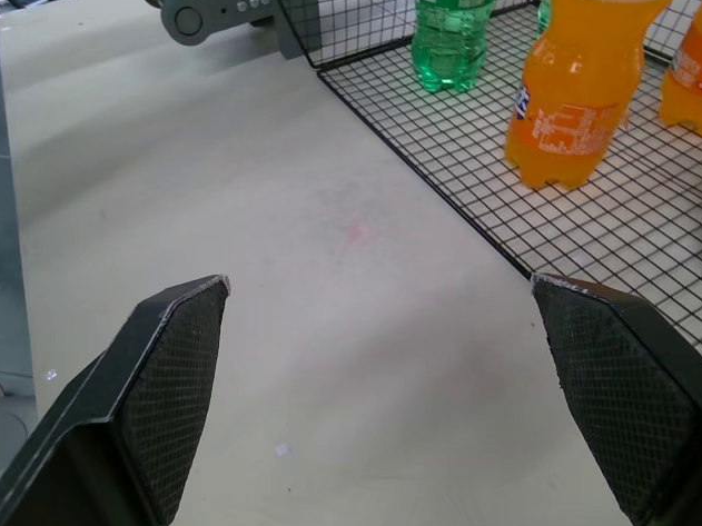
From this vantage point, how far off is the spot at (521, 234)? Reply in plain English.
The distance from the camera to the spot at (521, 234) is 266 mm.
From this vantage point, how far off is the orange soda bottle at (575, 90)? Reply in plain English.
The distance from the camera to the orange soda bottle at (575, 90) is 235 mm.
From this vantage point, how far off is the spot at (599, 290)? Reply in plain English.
The distance from the camera to the spot at (599, 290) is 81 mm.
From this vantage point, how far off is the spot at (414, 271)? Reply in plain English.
The distance from the camera to the spot at (414, 271) is 253 mm.
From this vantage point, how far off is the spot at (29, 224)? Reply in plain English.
The distance from the camera to the spot at (29, 224) is 299 mm.
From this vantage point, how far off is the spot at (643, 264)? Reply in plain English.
The distance from the camera to the spot at (643, 264) is 246 mm.
